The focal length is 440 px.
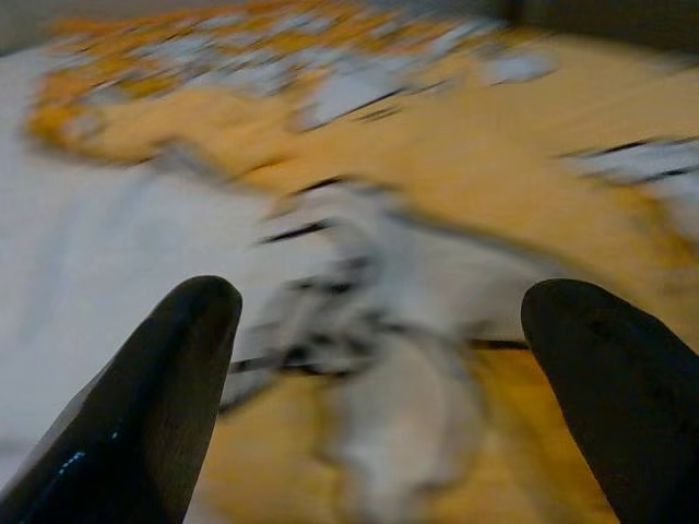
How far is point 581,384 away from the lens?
0.08 m

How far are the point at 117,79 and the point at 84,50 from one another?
293 millimetres

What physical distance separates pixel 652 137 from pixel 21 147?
0.66 meters

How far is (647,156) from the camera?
0.41 m

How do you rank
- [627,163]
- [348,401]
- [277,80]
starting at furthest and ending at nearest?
[277,80]
[627,163]
[348,401]

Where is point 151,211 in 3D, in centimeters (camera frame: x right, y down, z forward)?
(-16.4, -4.0, 36.7)

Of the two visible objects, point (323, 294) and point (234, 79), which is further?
point (234, 79)

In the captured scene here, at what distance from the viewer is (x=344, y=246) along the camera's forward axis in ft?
0.91

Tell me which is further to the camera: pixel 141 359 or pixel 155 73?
pixel 155 73

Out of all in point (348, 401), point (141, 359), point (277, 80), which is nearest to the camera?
point (141, 359)

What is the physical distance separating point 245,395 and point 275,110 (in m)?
0.26

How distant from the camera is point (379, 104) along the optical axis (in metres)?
0.37

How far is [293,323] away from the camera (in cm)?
25.2

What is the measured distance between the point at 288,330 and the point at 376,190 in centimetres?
11.0

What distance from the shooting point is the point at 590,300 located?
0.08m

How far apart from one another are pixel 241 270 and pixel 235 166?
0.434ft

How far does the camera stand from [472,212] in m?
0.28

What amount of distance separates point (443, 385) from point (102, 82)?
69.6 centimetres

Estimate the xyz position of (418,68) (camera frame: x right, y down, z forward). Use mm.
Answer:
(99, -273, 630)

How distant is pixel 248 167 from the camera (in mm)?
379

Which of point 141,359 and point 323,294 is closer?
point 141,359

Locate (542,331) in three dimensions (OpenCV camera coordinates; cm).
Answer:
(4.2, 1.6, 9.7)

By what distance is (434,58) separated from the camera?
661 millimetres
